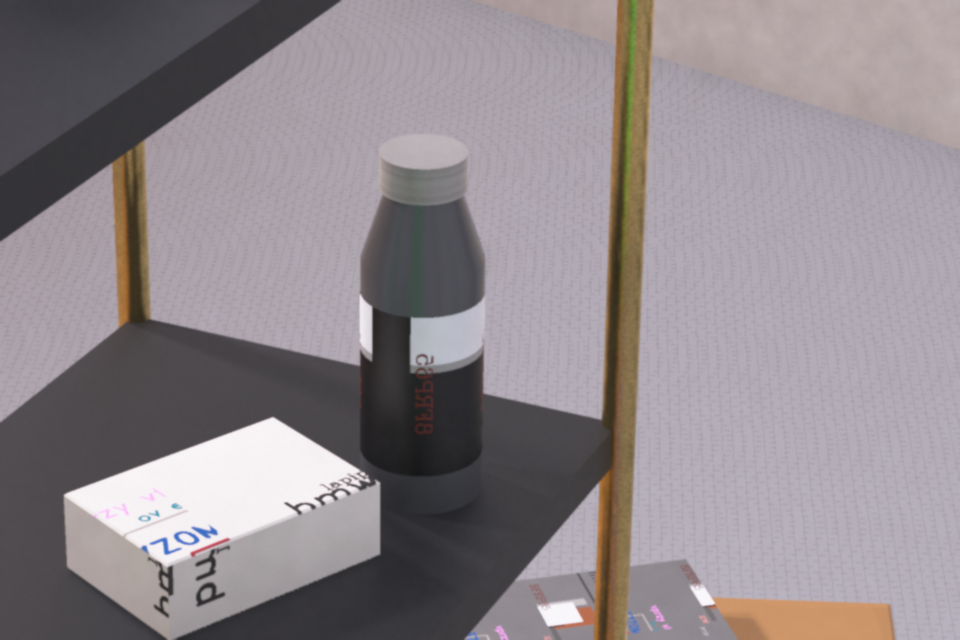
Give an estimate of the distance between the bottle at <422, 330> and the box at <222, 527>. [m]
0.10 m.
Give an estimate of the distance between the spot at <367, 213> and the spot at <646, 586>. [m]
2.19 m.
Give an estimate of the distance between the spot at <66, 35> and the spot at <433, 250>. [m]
0.28 m.
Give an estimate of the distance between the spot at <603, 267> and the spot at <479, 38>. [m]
0.72 m.
